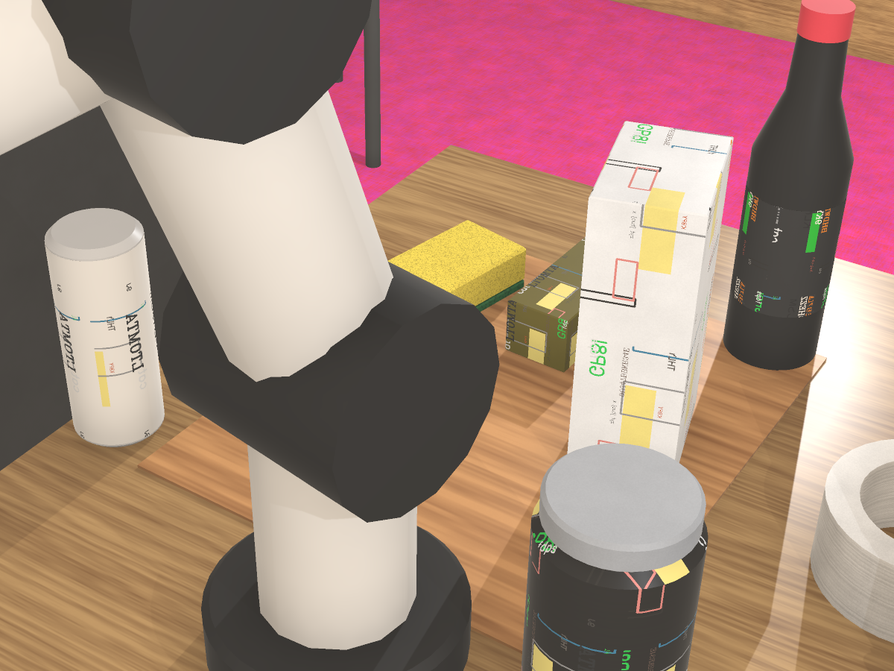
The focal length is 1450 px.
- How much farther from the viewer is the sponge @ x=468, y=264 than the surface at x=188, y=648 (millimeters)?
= 241
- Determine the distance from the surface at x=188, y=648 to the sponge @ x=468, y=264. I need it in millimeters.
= 345
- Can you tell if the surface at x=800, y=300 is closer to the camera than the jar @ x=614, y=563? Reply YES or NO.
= NO
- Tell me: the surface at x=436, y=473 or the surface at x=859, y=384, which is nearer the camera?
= surface at x=436, y=473
